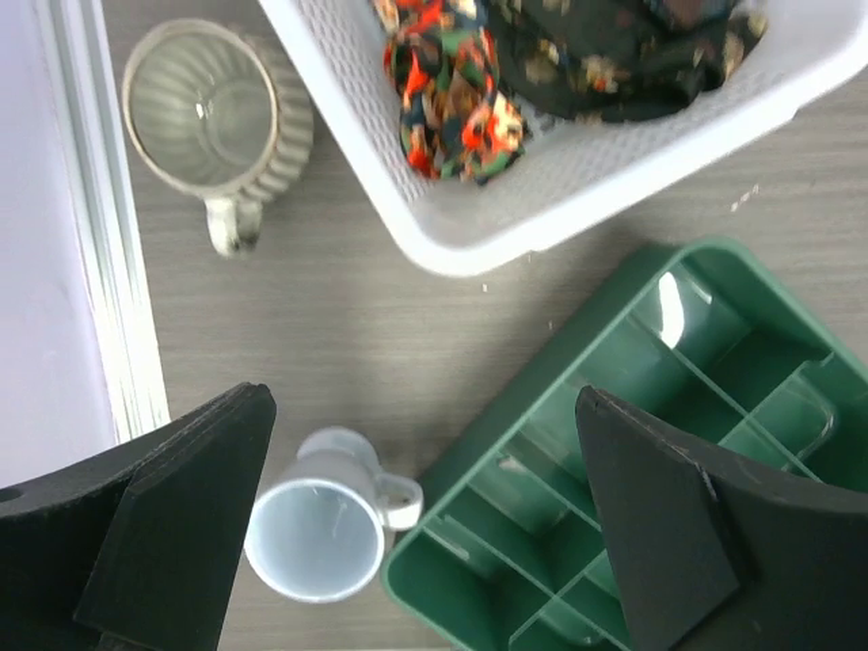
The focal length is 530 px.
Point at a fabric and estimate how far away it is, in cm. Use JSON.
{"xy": [463, 129], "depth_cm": 28.6}
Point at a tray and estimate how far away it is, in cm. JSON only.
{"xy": [695, 335], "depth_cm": 38.9}
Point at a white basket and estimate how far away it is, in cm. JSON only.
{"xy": [579, 175], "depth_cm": 28.8}
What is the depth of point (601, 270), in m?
0.38
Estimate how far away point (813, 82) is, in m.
0.26
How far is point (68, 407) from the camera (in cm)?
38.2
